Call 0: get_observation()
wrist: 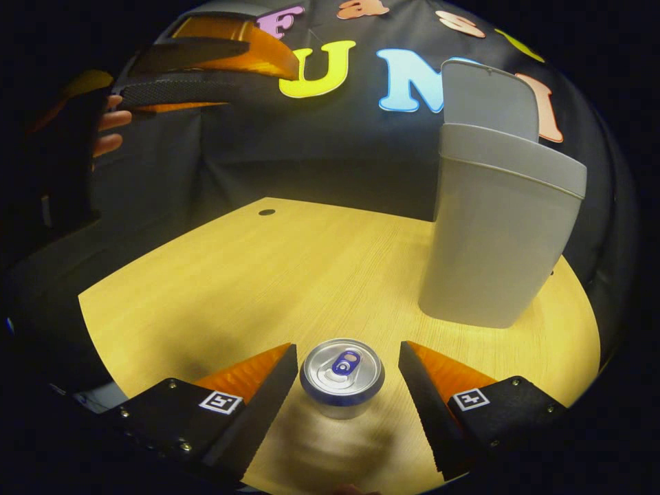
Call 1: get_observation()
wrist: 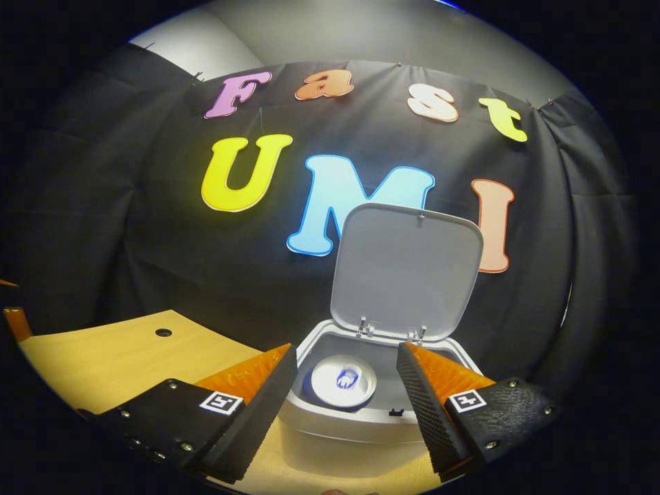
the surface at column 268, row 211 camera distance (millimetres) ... 564
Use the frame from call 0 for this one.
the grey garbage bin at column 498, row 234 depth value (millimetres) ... 187
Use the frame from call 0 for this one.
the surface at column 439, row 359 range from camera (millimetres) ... 105
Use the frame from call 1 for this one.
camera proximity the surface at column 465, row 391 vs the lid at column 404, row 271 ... surface at column 465, row 391
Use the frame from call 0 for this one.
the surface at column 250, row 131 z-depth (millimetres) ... 673
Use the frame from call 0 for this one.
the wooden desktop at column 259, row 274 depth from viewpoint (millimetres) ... 389
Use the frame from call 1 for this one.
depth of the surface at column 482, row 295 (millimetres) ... 473
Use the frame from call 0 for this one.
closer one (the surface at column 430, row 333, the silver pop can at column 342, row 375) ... silver pop can at column 342, row 375
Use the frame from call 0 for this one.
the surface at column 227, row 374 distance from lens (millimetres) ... 93
